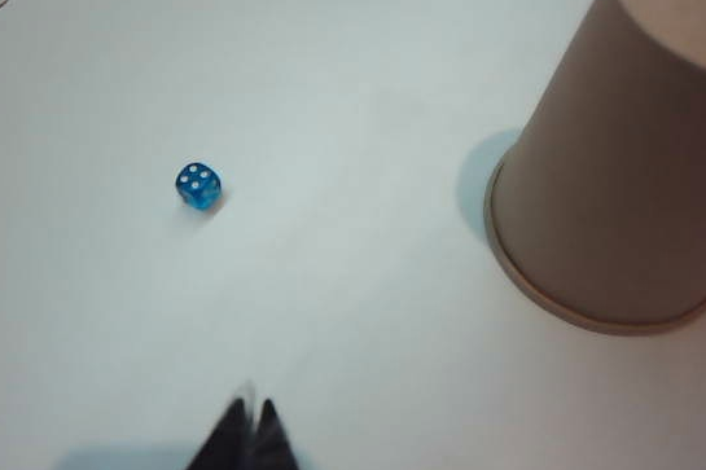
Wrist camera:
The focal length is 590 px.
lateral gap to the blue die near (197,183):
Left by 0.029 metres.
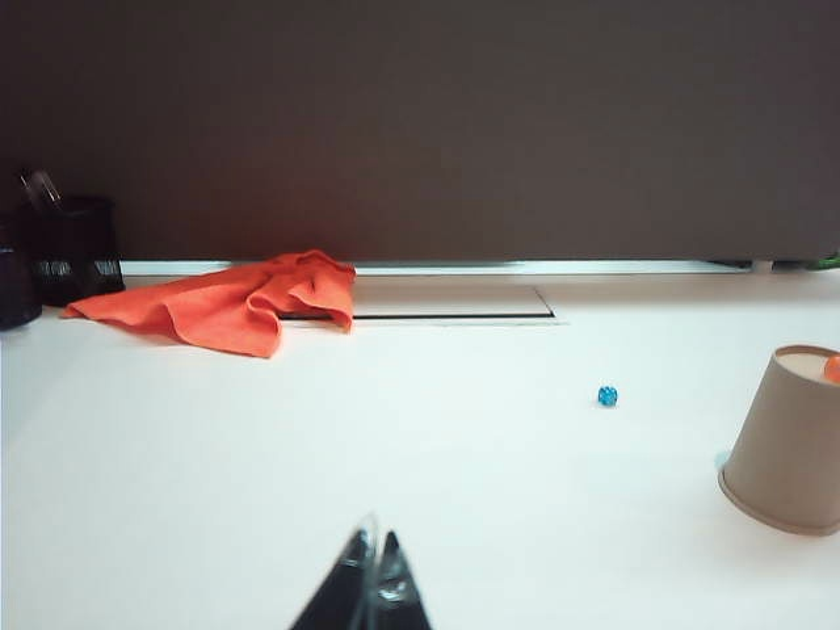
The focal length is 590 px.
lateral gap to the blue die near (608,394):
Right by 0.146 metres.
